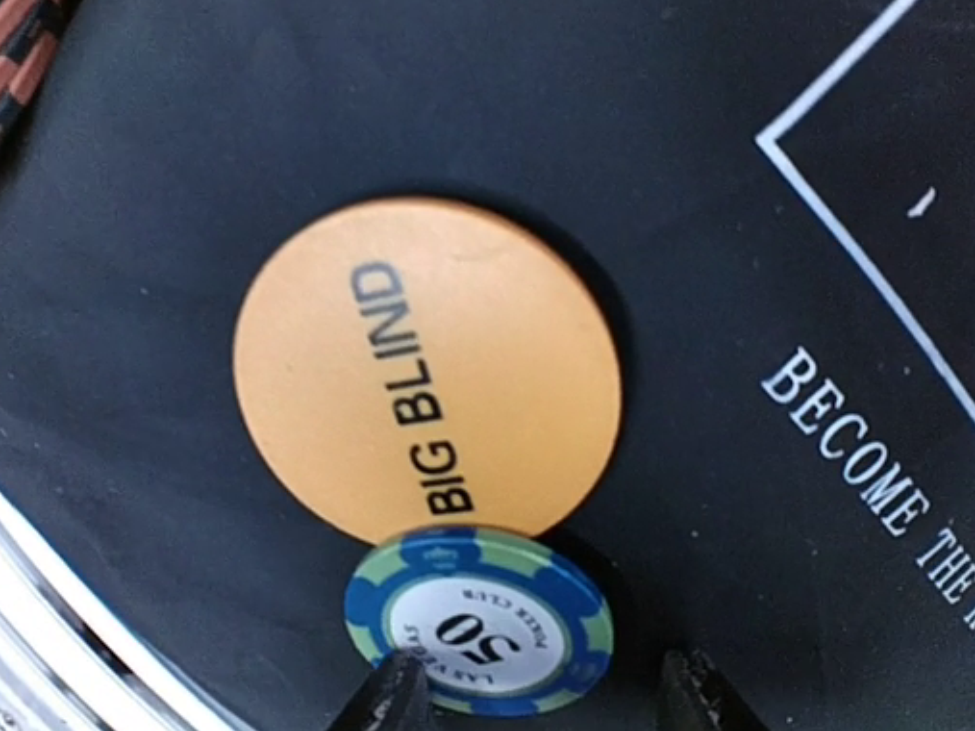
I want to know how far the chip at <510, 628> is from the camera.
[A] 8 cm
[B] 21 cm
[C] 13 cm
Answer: A
